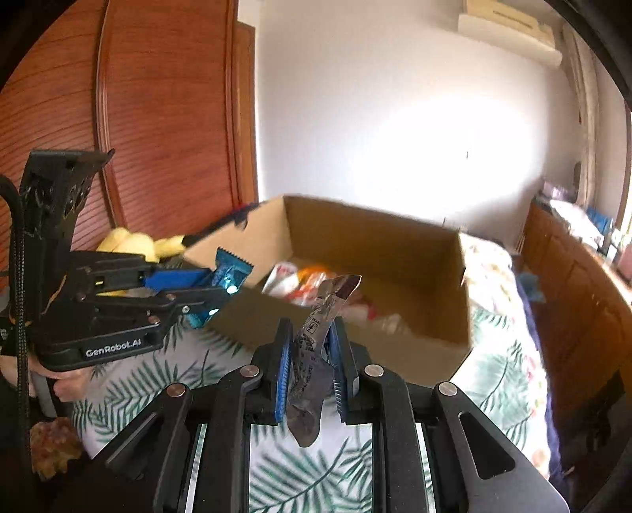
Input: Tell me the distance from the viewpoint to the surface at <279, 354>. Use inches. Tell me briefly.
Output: The surface at <279, 354> is at a depth of 3.5 inches.
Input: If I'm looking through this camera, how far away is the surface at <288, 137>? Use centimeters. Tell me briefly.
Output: The distance from the camera to the surface at <288, 137> is 194.1 centimeters.
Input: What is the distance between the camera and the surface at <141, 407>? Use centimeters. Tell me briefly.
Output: The surface at <141, 407> lies at roughly 19.6 centimeters from the camera.
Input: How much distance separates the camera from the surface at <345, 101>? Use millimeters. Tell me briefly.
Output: The distance from the camera to the surface at <345, 101> is 1605 millimeters.
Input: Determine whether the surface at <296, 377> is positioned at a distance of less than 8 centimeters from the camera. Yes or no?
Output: No
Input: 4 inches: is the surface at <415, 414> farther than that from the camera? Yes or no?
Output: No
